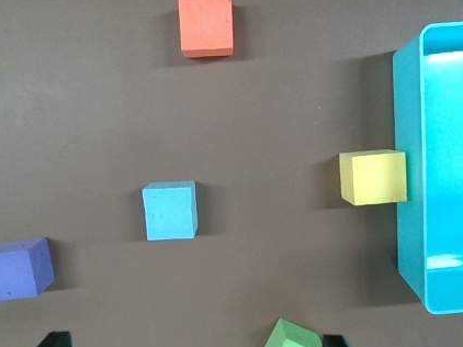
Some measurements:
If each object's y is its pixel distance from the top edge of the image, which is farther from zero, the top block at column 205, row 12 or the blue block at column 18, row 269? the blue block
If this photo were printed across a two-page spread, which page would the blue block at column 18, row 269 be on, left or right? left
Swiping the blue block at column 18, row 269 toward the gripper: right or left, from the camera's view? right
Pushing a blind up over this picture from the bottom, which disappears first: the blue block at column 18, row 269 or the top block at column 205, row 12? the blue block
